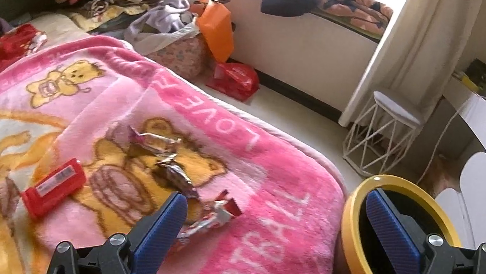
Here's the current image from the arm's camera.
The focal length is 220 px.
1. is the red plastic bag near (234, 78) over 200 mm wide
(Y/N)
Y
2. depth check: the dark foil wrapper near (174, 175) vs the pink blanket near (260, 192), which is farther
the pink blanket
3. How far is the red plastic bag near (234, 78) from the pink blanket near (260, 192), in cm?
122.3 cm
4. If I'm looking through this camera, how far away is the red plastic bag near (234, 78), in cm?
140.5 cm
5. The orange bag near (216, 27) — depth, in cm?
126.8 cm
